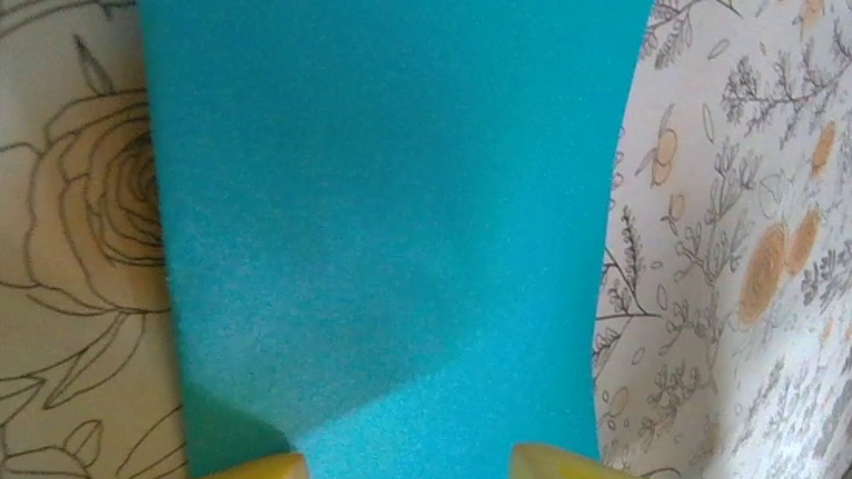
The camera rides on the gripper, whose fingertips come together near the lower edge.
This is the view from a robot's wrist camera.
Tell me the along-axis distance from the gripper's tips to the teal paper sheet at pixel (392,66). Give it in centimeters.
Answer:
Around 1.8 cm forward.
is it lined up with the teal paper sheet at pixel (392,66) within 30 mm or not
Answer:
No.
